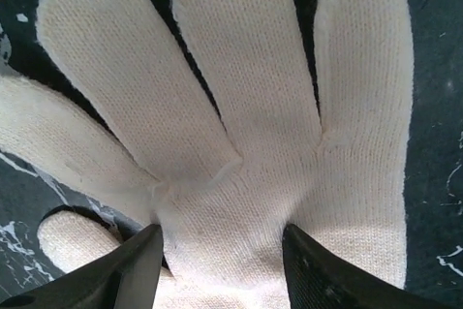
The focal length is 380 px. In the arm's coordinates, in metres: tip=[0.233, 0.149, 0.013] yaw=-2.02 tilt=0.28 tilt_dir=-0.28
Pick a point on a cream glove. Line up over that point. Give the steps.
Cream glove: pixel (238, 169)
Going straight down, the gripper lands at: (222, 234)
Offset right in the image ≈ 0.005 m
Offset up in the image ≈ 0.033 m
Image right, in the arm's axes = (cos(yaw), sin(yaw)) = (cos(-2.02), sin(-2.02)) = (-0.434, -0.901)
Image up, in the arm's axes = (-sin(yaw), cos(yaw)) = (0.901, -0.434)
Move = offset right · image right + offset up · image up = 0.005 · (-0.434, -0.901) + 0.033 · (0.901, -0.434) = (0.028, -0.019) m
Target = tip + move = (0.233, 0.149) + (0.028, -0.019) = (0.261, 0.130) m
Distance to move = √(0.028² + (-0.019)²) = 0.034 m
Lined up before moving (within 0.02 m)? 0.034 ≥ 0.02, so no
